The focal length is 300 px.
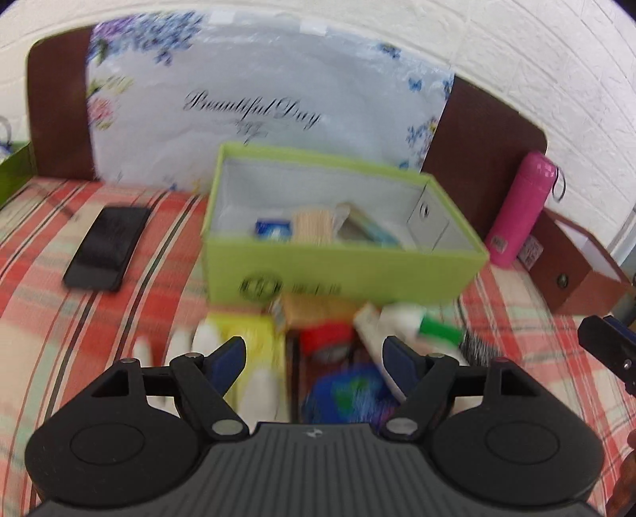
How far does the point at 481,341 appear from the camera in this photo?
258mm

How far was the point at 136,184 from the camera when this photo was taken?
0.378 meters

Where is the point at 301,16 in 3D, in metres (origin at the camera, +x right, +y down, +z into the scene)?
(-0.014, -0.298, 0.254)

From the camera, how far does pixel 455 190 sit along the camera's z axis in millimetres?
402

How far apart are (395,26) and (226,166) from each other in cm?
27.7

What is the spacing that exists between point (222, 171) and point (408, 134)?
239 mm

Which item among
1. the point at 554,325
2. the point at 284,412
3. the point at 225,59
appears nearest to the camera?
the point at 284,412

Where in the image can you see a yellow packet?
(251, 334)

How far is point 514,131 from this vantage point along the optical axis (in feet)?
1.078

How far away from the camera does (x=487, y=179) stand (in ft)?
1.271

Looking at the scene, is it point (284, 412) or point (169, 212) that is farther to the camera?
point (169, 212)

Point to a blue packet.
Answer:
(272, 230)

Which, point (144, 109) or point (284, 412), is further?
point (144, 109)

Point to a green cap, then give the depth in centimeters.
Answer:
(440, 330), 23.8 centimeters

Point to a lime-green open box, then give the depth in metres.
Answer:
(350, 275), 0.252 metres

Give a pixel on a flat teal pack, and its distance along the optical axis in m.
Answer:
(368, 231), 0.337 m

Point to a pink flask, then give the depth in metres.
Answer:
(521, 211), 0.365 metres

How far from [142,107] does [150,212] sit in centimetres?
14.5

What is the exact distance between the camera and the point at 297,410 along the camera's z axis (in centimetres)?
21.2

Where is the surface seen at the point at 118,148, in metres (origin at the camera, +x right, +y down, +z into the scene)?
(-0.281, -0.173, 0.332)

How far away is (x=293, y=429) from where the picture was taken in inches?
2.37

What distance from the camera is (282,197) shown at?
1.176 feet

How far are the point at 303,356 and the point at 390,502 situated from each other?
21.3cm
